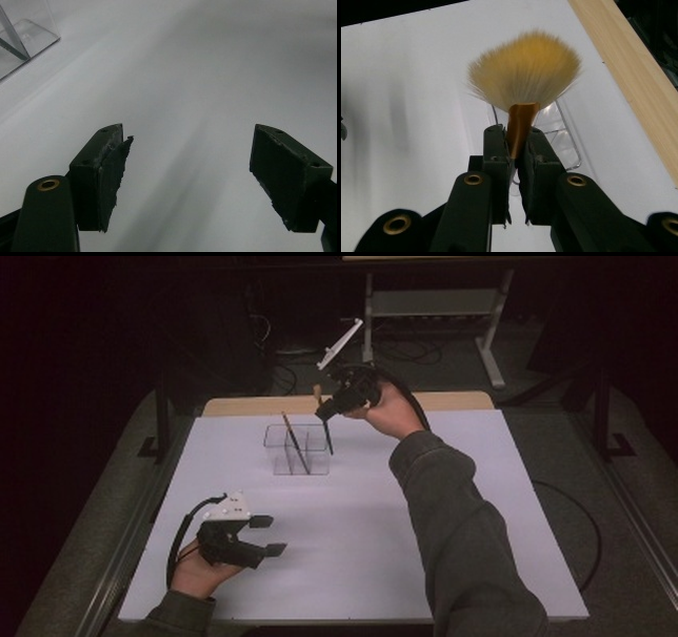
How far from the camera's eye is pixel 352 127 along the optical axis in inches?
12.32

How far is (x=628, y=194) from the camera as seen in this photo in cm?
29.6

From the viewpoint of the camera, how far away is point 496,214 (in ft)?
0.256

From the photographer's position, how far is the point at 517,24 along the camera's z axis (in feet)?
1.315

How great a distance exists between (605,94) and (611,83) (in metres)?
0.022

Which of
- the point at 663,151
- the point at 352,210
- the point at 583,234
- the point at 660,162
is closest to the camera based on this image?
the point at 583,234

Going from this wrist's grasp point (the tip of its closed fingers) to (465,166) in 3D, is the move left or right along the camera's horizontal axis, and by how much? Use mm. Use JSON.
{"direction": "left", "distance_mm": 57}

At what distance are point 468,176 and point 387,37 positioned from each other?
40.4cm

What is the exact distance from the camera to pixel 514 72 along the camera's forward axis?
0.081 metres

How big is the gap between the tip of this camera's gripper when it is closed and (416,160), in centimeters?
22.7

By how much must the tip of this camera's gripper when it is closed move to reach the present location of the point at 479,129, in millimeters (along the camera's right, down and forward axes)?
(-41, -1, 207)

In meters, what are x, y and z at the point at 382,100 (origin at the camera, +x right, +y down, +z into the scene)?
(-0.194, -0.039, 0.332)

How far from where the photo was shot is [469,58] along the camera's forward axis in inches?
14.52

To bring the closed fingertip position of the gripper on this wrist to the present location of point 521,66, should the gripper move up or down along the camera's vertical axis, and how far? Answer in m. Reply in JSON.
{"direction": "up", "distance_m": 0.027}

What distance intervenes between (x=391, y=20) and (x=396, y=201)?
317 millimetres

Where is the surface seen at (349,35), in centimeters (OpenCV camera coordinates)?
(-28.0, -16.0, 37.4)

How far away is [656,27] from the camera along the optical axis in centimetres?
120.8

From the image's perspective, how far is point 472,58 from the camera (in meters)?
0.369

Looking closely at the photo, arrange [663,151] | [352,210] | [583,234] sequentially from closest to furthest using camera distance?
[583,234] → [352,210] → [663,151]

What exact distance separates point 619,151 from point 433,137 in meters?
0.252

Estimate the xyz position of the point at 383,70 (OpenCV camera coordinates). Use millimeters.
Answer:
(-204, -90, 353)

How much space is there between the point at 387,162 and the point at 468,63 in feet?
0.632

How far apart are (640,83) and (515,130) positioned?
1.239 ft

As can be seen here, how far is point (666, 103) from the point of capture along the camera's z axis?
1.249ft

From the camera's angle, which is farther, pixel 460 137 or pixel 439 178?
pixel 460 137

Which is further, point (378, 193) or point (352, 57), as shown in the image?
point (352, 57)
